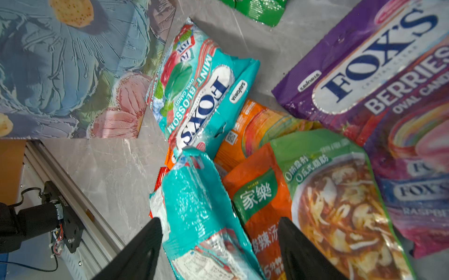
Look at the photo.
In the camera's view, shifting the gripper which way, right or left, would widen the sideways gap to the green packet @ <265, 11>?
left
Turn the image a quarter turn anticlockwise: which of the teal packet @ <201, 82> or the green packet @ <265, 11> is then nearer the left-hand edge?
the green packet
